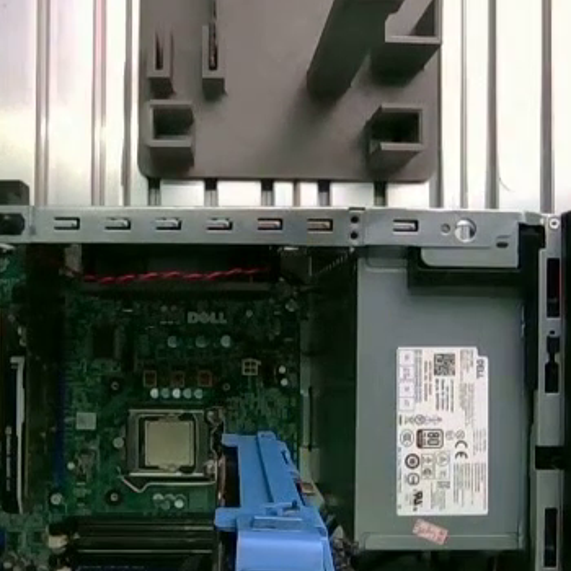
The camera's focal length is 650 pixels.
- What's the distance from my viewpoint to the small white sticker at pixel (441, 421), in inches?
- 11.6 inches or so.
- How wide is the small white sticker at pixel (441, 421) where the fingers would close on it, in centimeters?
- 4.1 centimeters wide.
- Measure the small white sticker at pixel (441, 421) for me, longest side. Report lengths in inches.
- Probably 3.1 inches.
